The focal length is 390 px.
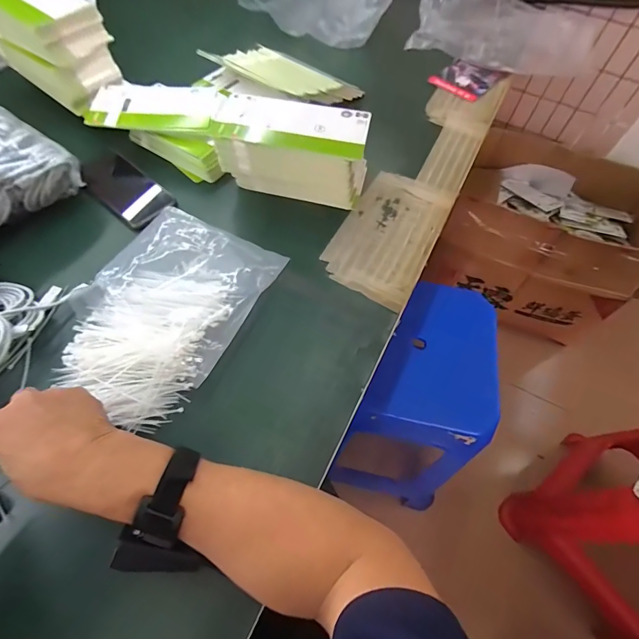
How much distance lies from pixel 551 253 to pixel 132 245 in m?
1.00

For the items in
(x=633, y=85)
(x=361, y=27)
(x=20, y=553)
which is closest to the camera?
(x=20, y=553)

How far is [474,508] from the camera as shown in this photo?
129.0 cm

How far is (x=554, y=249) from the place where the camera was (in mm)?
1007

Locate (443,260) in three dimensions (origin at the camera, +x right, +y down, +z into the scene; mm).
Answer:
(376, -180, 1166)

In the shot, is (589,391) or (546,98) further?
(589,391)

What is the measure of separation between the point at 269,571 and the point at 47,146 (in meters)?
0.56

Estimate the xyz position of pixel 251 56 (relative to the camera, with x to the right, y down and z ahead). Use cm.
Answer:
(-11.2, -43.5, 63.7)

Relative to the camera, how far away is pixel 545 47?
84.6 centimetres

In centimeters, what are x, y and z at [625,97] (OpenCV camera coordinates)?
(75.8, -55.0, 95.3)

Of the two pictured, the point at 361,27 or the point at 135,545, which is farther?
the point at 361,27

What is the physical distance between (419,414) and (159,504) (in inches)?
18.16

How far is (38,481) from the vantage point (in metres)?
0.30

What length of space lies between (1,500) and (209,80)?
2.107 ft

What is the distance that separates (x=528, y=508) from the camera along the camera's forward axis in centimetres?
101.4

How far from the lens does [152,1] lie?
106.3 cm

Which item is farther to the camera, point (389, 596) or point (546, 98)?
point (546, 98)

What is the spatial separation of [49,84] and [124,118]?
0.14 metres

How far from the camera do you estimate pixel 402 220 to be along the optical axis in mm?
570

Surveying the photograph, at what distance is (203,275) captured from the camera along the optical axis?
514 millimetres

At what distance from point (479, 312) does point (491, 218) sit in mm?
388

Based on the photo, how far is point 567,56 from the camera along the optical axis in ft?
2.83

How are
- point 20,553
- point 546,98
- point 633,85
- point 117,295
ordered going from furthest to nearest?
point 546,98
point 633,85
point 117,295
point 20,553
